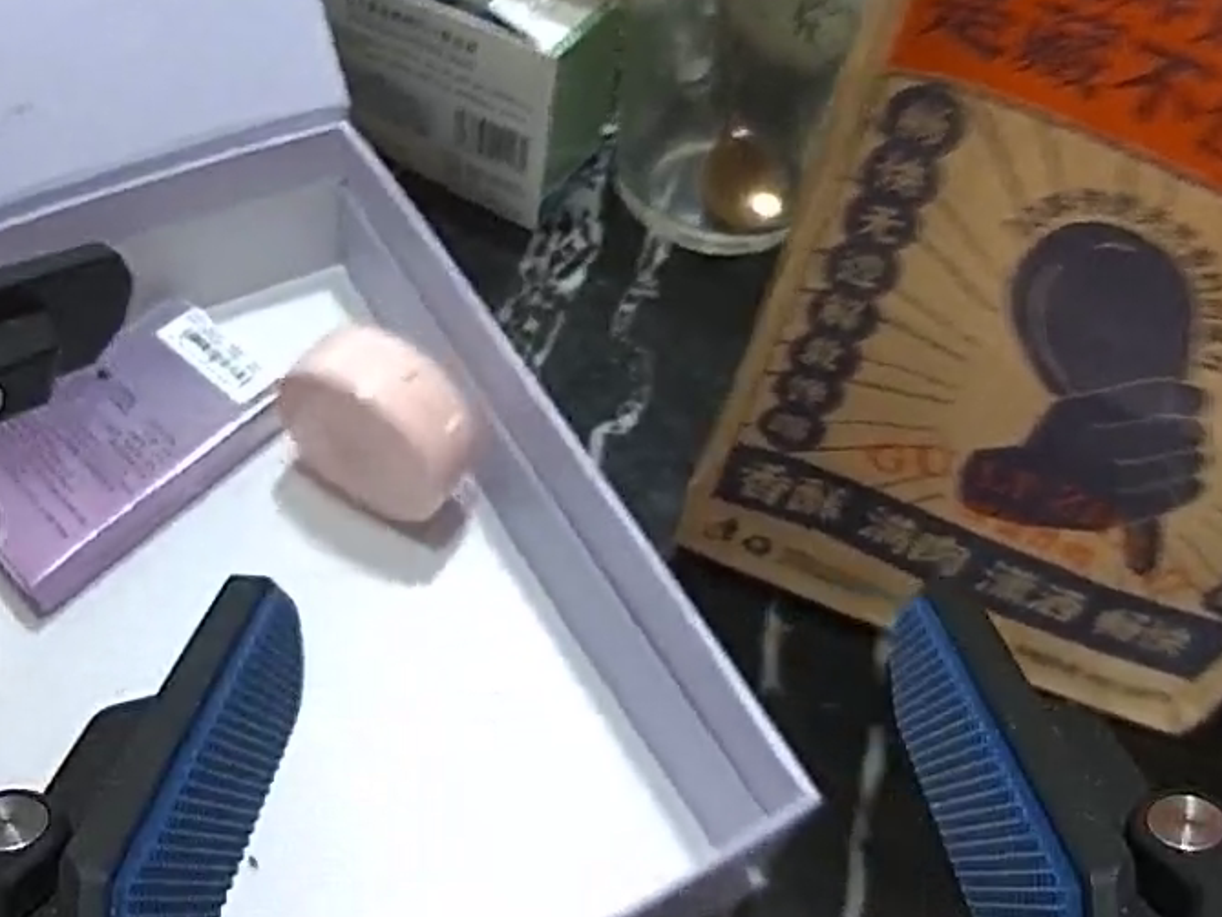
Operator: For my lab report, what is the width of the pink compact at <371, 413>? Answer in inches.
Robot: Approximately 1.8 inches.
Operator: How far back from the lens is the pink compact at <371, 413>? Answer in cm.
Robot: 25.3 centimeters from the camera.
